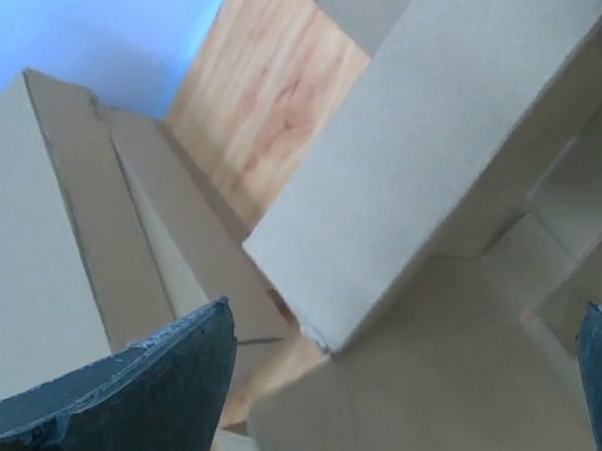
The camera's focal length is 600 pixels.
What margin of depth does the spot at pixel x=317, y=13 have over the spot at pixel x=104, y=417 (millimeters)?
Around 483 millimeters, I think.

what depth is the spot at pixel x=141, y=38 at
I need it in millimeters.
Roughly 641 millimeters from the viewpoint.

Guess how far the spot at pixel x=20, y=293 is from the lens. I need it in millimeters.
485 millimeters.

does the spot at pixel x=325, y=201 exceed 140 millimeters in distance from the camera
Yep

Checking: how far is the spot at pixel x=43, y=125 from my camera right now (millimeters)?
487 millimeters from the camera.

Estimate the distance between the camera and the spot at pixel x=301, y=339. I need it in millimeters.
I'd estimate 559 millimeters.

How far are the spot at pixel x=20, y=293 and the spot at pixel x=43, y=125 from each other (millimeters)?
Around 127 millimeters.

